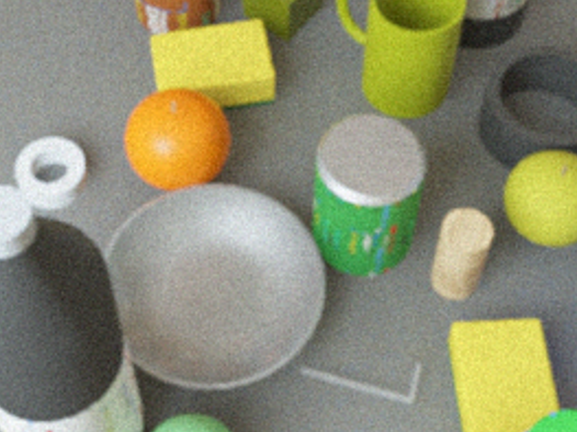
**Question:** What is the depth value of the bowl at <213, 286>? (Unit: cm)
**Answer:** 88.2 centimeters

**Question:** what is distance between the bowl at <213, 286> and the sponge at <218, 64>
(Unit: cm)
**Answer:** 18.2 centimeters

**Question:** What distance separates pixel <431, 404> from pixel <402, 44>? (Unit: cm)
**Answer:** 25.8 centimeters

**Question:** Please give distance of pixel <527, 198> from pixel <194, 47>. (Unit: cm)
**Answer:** 28.6 centimeters

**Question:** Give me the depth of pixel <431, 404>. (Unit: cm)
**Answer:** 84.5 centimeters

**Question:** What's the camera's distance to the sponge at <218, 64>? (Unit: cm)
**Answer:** 94.2 centimeters

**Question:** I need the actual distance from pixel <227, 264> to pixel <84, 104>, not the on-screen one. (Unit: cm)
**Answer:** 19.3 centimeters

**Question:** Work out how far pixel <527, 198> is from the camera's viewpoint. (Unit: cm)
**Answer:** 86.6 centimeters

